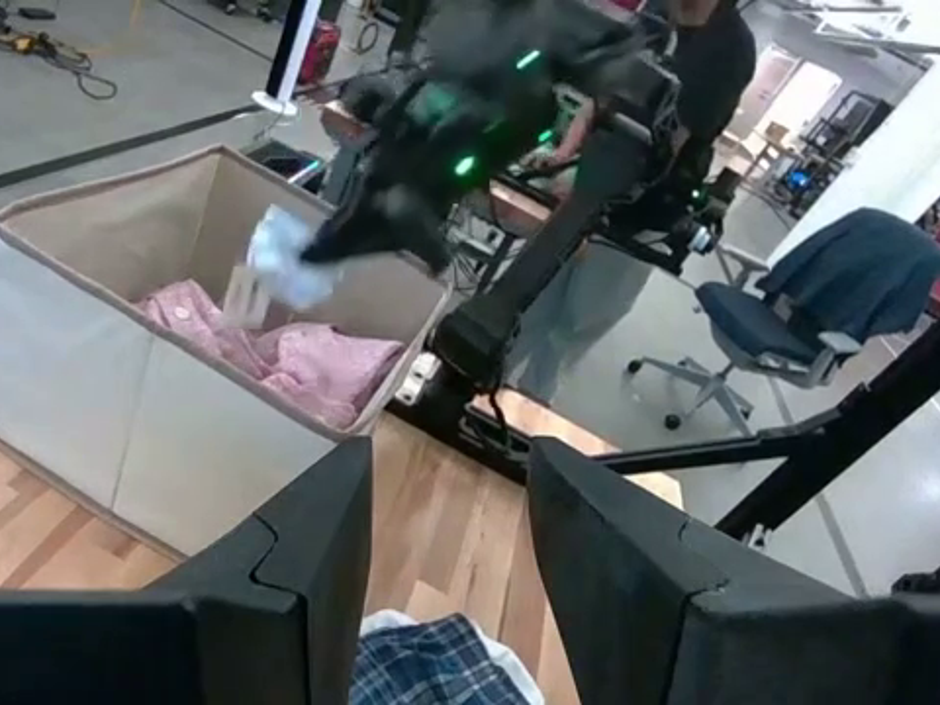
Operator: Looking at the picture, what's the actual width of the cloth located at 854,284?
Options: 5.8 ft | 2.0 ft | 1.2 ft | 3.4 ft
Robot: 2.0 ft
Operator: Which of these is closer to the viewer: the cloth located at 854,284 or the plaid shirt?
Options: the cloth | the plaid shirt
Robot: the plaid shirt
